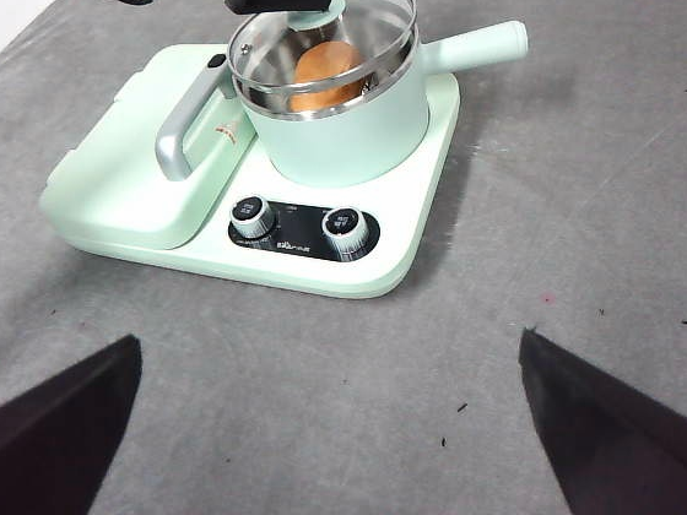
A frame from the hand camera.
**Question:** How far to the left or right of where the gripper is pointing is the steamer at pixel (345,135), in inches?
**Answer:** Right: 0.5 in.

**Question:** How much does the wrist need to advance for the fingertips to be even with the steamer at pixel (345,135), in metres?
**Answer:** 0.317 m.

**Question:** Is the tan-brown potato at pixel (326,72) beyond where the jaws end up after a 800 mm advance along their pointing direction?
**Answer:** No.

